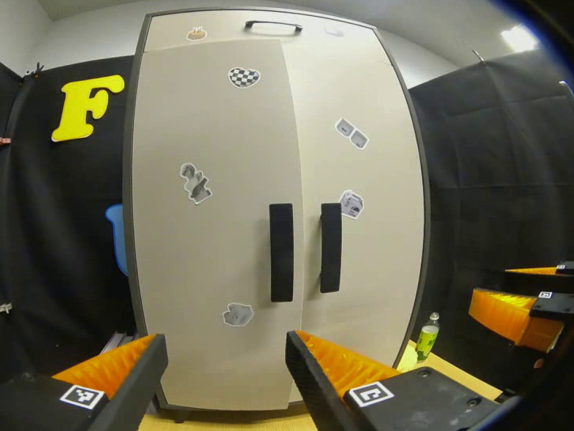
* **distance from camera to the surface at 263,43:** 14.6 inches
* **the surface at 226,387 depth:** 14.0 inches
* **spatial distance the surface at 184,218 to the surface at 263,43:** 15.4 inches
